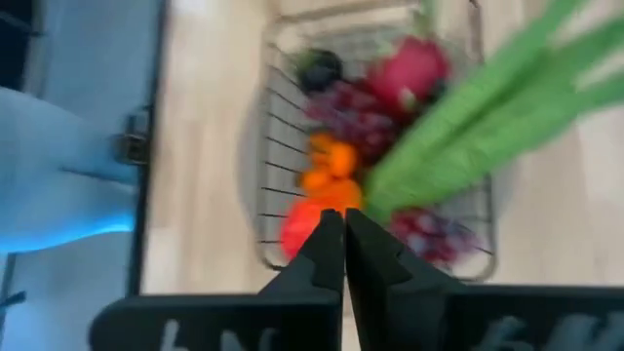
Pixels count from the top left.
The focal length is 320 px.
**Question:** Camera distance of the spot at pixel (155, 138) (cm)?
**Answer:** 54.0 cm

**Question:** Camera distance of the spot at pixel (372, 148) (cm)?
**Answer:** 35.1 cm

**Question:** Camera distance of the spot at pixel (221, 128) (cm)?
**Answer:** 50.3 cm

